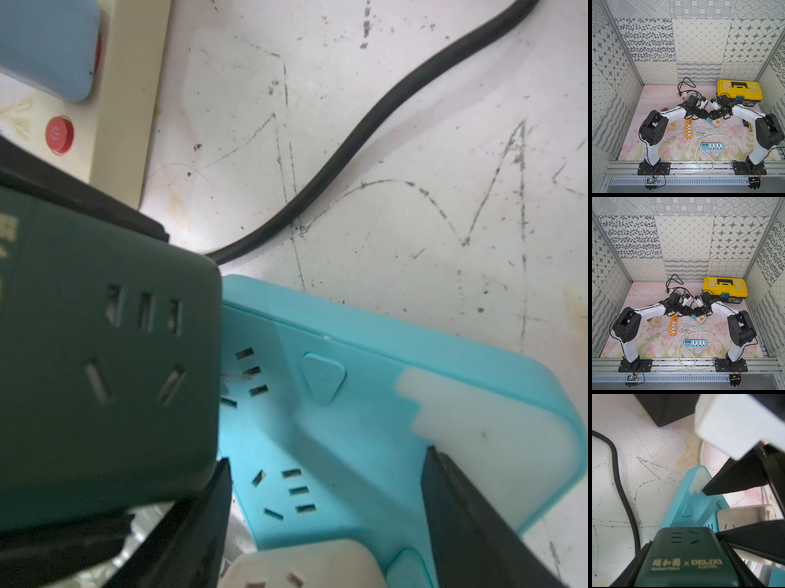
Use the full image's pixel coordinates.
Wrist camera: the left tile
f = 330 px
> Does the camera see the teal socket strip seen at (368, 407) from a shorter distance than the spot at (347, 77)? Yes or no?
yes
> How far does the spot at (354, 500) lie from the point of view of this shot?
Depth: 10.5 centimeters.
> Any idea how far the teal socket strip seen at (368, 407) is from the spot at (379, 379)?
About 0.9 centimeters.
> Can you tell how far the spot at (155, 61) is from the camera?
17.3 centimeters, roughly.
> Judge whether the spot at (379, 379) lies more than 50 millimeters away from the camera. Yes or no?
yes
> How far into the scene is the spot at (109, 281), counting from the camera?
7.2 centimeters or so.
